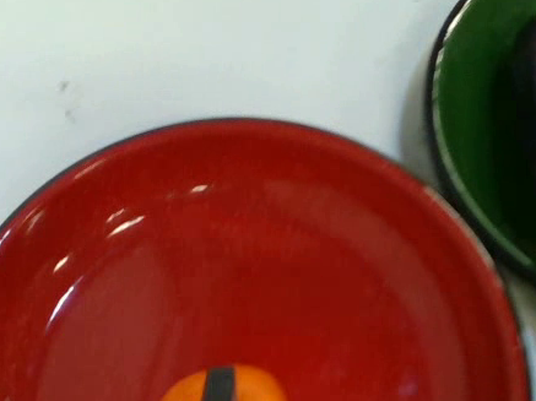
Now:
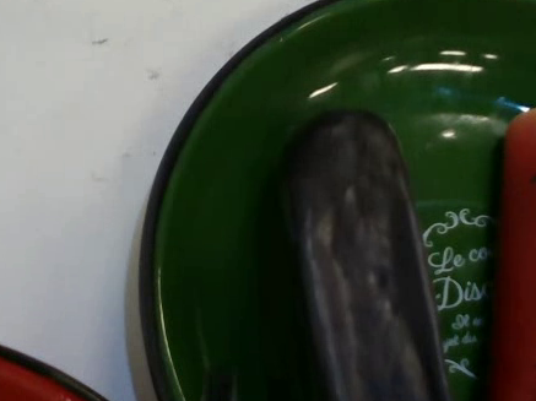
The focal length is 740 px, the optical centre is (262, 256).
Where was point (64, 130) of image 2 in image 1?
[358, 31]
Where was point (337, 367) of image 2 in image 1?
out of view
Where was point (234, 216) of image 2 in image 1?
[479, 80]
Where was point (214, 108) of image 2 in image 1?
[470, 6]
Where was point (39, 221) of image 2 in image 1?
[344, 85]
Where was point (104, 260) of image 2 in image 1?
[387, 109]
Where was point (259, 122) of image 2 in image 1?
[497, 20]
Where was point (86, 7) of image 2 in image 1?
out of view
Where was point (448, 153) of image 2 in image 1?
out of view
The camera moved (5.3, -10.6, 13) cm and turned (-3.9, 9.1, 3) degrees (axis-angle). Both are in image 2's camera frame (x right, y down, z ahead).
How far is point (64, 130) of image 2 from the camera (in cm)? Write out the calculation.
In image 1: (358, 31)
Lens distortion: small
With the camera's turn undone = (358, 31) rotated by (3.9, -9.1, -3) degrees = (227, -25)
Disparity in x = 227 - 64 = 163 px
Pixels from centre = 227 - 262 = -35 px
Depth = (focal length * move right - pixels from centre * move ahead) / disparity = (740 * 5.3 - (-35) * 13) / 163 = (3922 - (-455)) / 163 = 4377 / 163 = 26.9 cm
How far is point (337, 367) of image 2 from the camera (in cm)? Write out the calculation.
In image 1: out of view, so can't triangulate
Estimated depth ≈ 20.2 cm
